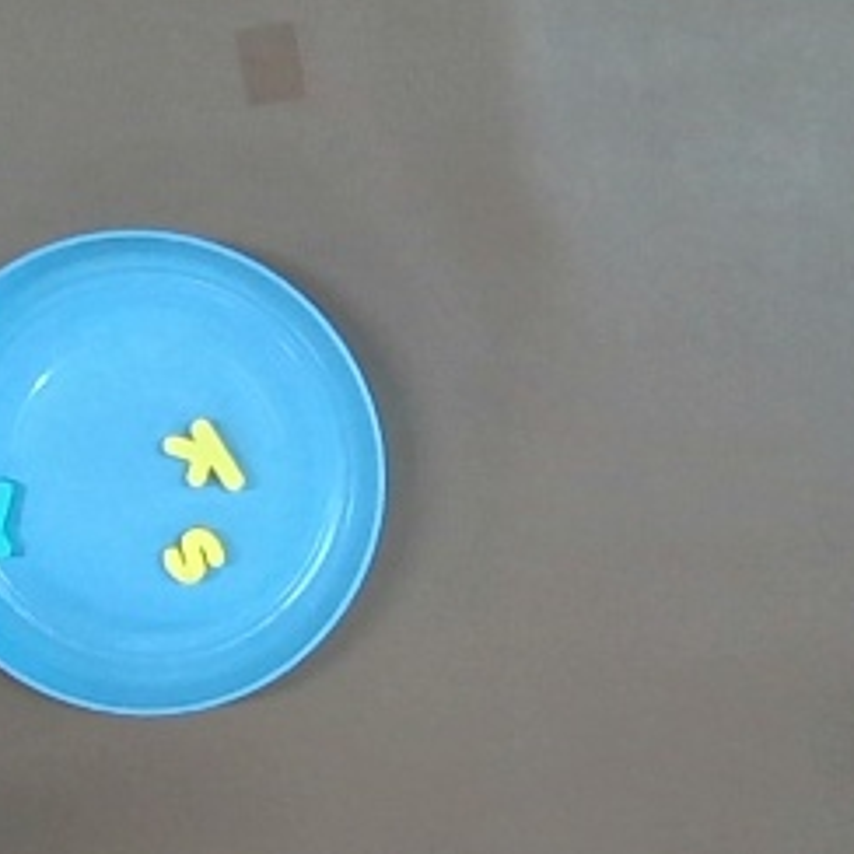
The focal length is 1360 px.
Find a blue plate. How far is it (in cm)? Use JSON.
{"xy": [54, 516], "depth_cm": 57.2}
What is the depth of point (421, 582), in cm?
58.6
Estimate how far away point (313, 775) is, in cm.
60.1
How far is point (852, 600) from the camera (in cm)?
59.3
